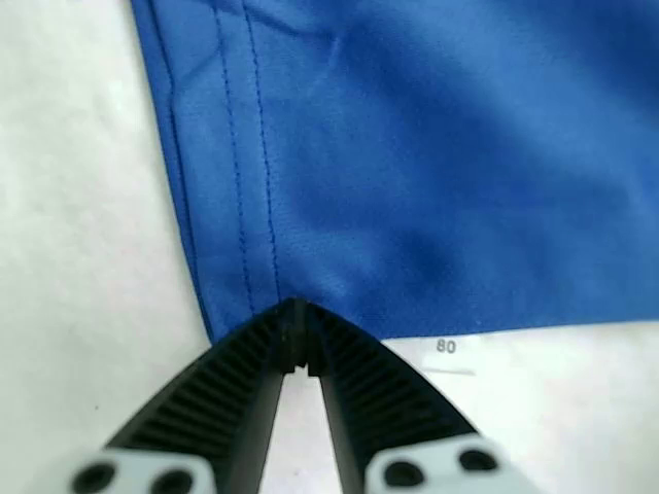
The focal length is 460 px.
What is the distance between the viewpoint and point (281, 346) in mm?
111

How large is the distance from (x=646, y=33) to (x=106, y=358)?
0.170m

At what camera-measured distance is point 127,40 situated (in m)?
0.123

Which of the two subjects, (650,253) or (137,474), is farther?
(650,253)

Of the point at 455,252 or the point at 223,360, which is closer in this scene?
the point at 223,360

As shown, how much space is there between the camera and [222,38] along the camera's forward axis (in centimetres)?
12.1

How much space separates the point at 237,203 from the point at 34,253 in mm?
62

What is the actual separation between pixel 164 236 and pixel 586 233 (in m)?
0.115

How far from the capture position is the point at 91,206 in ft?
0.430

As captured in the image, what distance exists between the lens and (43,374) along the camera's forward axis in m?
0.140

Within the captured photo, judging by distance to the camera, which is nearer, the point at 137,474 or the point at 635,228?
the point at 137,474

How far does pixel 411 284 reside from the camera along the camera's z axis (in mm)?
128

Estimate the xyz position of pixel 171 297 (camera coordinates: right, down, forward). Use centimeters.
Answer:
(-4.5, 1.5, 13.4)

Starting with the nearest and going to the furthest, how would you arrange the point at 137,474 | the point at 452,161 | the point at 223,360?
the point at 137,474, the point at 223,360, the point at 452,161

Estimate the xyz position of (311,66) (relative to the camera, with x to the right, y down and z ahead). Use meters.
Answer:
(-0.005, -0.047, 0.122)

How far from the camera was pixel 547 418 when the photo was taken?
0.431 ft

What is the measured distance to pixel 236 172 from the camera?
0.126 meters

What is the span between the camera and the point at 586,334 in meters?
0.127

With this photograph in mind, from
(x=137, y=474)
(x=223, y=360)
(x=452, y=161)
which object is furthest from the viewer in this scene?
(x=452, y=161)

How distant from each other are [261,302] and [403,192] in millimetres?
49

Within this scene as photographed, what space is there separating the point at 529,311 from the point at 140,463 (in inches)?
3.96

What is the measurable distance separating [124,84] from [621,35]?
129 millimetres

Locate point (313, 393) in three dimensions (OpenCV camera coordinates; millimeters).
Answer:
(-5, 43, 135)
